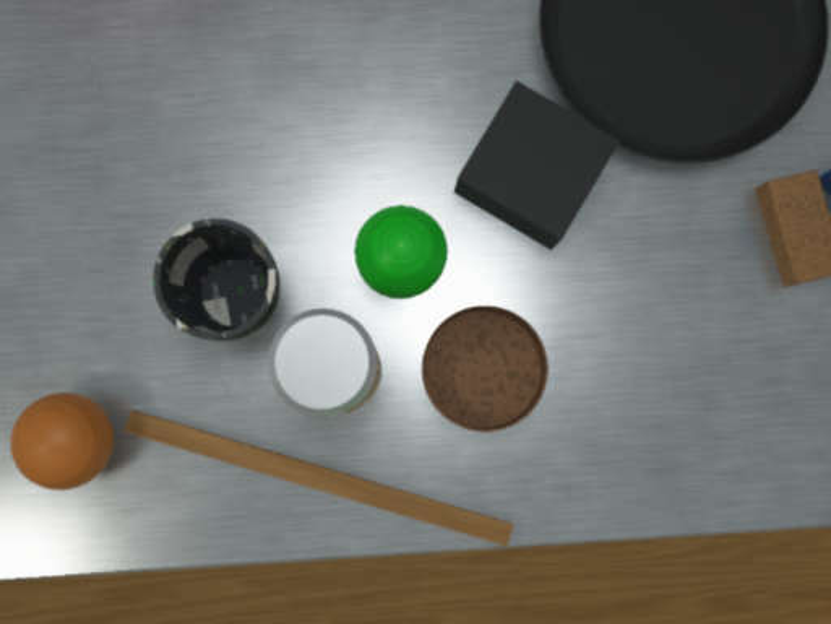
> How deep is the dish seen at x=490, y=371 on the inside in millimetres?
19 millimetres
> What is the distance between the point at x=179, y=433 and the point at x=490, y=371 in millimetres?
194 millimetres
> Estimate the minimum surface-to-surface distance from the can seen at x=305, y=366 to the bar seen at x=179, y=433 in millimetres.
32 millimetres
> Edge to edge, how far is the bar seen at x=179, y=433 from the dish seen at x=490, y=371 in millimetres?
47 millimetres
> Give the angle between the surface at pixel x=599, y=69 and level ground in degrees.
0°
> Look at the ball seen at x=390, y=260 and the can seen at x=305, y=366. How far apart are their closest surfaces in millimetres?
25 millimetres
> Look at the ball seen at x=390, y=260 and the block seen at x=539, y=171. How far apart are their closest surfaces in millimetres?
26 millimetres
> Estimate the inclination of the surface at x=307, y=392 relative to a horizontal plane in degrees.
0°
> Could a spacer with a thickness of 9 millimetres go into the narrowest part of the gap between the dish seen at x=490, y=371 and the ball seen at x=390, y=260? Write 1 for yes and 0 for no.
1
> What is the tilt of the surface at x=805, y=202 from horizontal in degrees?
0°
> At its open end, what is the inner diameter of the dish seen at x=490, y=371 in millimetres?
74 millimetres
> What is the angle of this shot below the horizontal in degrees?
84°
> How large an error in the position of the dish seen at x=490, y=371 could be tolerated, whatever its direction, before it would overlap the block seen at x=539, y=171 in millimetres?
49 millimetres
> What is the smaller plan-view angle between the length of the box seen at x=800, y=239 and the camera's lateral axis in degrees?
76°
